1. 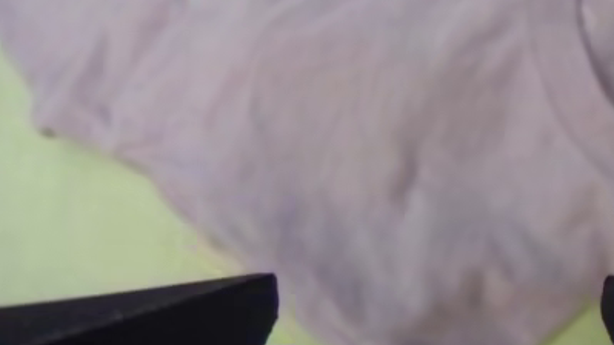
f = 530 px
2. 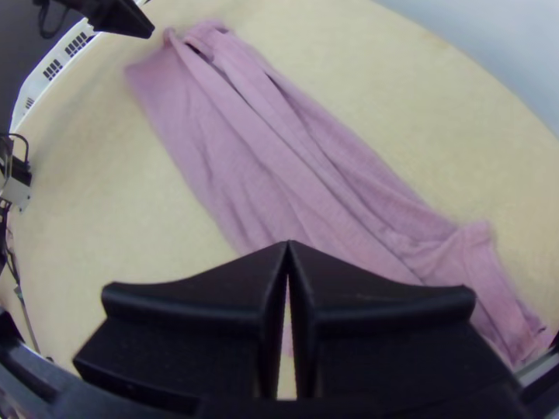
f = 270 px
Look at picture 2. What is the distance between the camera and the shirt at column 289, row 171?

Depth: 24.0 cm.

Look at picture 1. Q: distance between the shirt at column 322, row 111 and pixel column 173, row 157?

My estimate is 7.2 cm.

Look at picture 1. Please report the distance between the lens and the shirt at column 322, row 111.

Approximately 20.4 cm.

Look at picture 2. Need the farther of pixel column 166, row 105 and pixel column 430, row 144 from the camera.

It's pixel column 166, row 105.

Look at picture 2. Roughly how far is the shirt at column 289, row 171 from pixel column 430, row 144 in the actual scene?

Straight line: 14.0 cm.

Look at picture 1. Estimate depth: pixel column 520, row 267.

About 17.5 cm from the camera.

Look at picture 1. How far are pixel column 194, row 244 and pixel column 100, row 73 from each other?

~9.8 cm

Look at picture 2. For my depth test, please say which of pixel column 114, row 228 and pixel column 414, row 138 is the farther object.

Pixel column 114, row 228 is the farther one.

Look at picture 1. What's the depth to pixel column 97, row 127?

It's 24.7 cm away.

